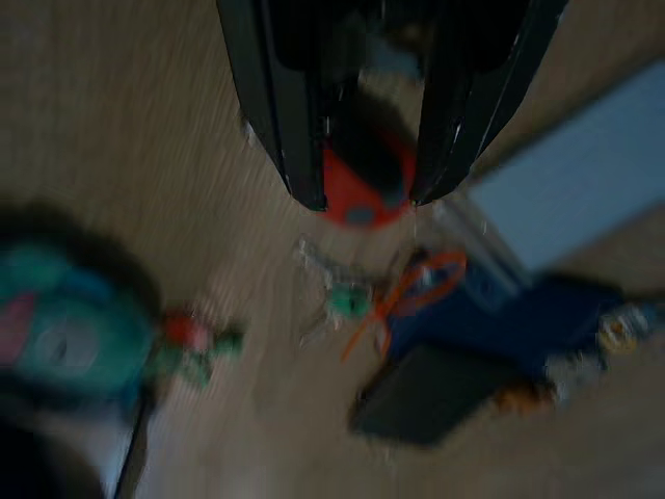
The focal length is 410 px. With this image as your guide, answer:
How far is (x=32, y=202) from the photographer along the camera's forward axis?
174mm

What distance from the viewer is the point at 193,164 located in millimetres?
162

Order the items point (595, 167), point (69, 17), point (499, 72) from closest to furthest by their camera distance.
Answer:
point (499, 72)
point (69, 17)
point (595, 167)

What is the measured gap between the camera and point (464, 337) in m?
0.215

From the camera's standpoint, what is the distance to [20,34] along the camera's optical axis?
13.5 cm

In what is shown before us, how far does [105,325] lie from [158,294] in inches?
1.27

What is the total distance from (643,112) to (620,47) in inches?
1.06

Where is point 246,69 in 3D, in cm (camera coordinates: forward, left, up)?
(6.7, 1.4, 3.0)

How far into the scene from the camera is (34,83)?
0.144 m

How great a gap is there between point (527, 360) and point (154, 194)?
0.204 meters

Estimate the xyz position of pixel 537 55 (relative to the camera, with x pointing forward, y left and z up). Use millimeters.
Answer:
(65, -33, 31)

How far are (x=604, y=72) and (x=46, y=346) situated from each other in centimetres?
23.6

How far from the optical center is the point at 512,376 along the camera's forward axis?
23.4 cm

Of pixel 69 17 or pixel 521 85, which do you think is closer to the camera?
pixel 521 85

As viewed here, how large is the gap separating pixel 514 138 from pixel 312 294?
112 millimetres

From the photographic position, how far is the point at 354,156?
14.2 cm

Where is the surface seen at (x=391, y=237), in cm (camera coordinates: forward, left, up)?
(18.3, -2.6, 0.7)

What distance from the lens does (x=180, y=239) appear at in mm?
185

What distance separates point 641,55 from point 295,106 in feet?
0.440

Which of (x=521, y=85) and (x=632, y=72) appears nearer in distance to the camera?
(x=521, y=85)

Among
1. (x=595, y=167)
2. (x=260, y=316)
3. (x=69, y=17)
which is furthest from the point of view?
(x=260, y=316)

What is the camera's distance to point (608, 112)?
0.148m

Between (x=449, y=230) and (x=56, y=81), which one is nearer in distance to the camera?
(x=56, y=81)
